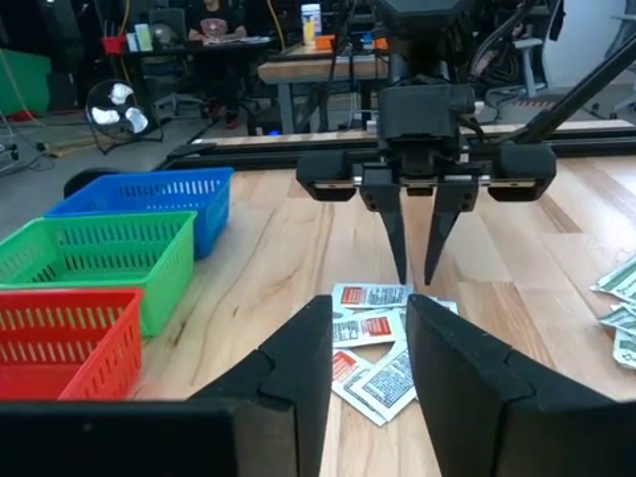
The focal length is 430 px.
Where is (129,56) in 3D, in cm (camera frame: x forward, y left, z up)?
(375.2, 162.7, 157.3)

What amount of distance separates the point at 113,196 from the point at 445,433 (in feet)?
1.583

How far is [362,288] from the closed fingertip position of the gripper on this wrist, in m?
0.240

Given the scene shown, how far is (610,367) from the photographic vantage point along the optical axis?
0.829 feet

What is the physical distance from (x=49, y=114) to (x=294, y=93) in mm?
4466

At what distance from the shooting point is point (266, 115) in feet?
7.796

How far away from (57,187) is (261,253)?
136.17 inches

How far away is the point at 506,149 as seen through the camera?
299 millimetres

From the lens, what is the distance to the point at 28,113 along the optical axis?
474.6 centimetres

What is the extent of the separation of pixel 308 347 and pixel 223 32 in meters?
4.054

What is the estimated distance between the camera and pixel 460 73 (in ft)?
1.037

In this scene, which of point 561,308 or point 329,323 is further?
point 561,308

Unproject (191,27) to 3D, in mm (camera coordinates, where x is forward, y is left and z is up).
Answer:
(3779, 1101, 1844)

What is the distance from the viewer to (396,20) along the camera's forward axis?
274 millimetres

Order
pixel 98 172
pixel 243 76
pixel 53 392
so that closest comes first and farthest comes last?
1. pixel 53 392
2. pixel 98 172
3. pixel 243 76

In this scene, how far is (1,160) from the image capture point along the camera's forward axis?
3.842 meters

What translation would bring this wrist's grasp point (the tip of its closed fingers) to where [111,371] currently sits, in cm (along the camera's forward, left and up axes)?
(13.2, 12.9, -5.4)

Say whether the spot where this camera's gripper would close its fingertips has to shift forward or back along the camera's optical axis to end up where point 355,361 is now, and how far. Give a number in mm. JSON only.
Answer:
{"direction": "forward", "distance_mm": 166}

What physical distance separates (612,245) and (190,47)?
377.7 centimetres

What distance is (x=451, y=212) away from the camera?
0.313m

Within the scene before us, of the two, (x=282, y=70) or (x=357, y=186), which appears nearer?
(x=357, y=186)

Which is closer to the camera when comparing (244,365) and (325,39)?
(244,365)

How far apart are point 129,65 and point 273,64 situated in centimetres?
272.0

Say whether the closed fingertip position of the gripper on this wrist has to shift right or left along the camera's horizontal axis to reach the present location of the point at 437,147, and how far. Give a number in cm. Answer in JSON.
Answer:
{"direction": "right", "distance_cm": 7.3}

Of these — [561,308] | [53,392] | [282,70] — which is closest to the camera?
[53,392]

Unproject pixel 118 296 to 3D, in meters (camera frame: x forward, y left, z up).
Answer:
(0.272, 0.125, -0.036)

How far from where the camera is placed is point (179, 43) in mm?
3742
